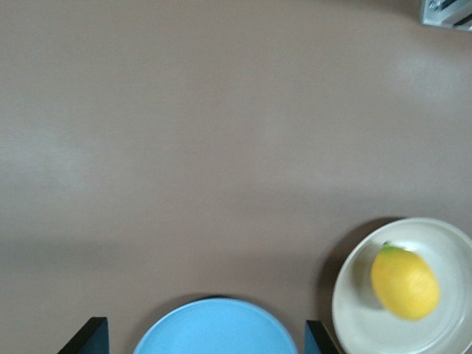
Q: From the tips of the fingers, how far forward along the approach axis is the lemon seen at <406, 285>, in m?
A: 0.180m.
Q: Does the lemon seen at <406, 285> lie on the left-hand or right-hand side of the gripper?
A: Right.
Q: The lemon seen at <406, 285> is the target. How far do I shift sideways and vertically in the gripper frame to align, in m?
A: Right: 0.196m; down: 0.033m.
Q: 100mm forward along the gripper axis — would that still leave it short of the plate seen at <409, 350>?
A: Yes.
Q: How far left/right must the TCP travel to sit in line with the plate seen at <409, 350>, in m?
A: Right: 0.236m.
